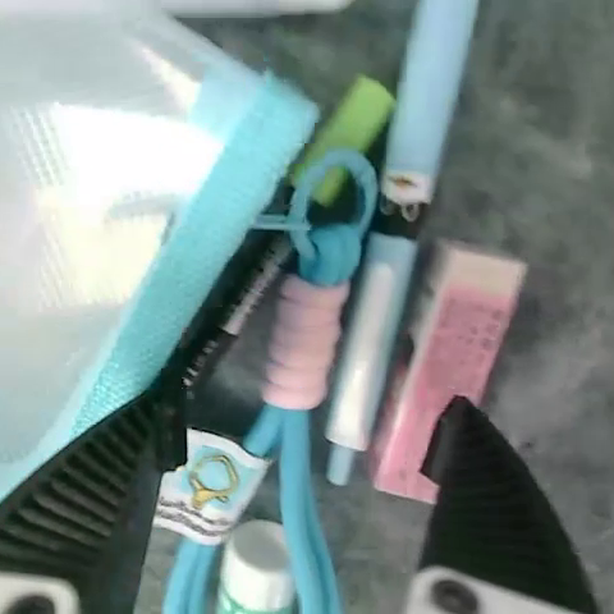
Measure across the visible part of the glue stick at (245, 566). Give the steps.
True span ≈ 1.8 cm
Edge pixels: (221, 566), (288, 566)
Apparent span = 288 - 221 = 67 px
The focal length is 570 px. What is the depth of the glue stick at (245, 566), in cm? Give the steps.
Distance = focal length * true span / apparent span = 570 * 1.8 / 67 = 15.3 cm
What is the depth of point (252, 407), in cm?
14.9
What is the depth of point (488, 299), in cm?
12.6
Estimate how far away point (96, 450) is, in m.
0.105
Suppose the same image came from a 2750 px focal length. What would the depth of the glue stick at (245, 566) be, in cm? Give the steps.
Distance = focal length * true span / apparent span = 2750 * 1.8 / 67 = 73.9 cm
